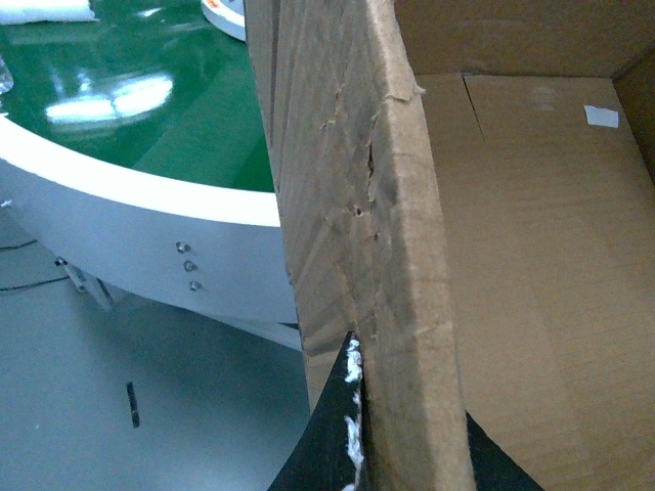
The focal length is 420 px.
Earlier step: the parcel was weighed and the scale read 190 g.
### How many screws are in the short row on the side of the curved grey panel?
There are three screws in the row.

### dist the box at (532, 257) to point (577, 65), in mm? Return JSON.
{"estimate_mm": 172}

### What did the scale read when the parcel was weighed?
190 g

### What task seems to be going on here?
The gripper seems to be handling the edge of a cardboard box beside a conveyor.

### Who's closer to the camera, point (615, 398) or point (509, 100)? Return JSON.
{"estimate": "point (615, 398)"}

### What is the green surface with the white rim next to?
An open cardboard box

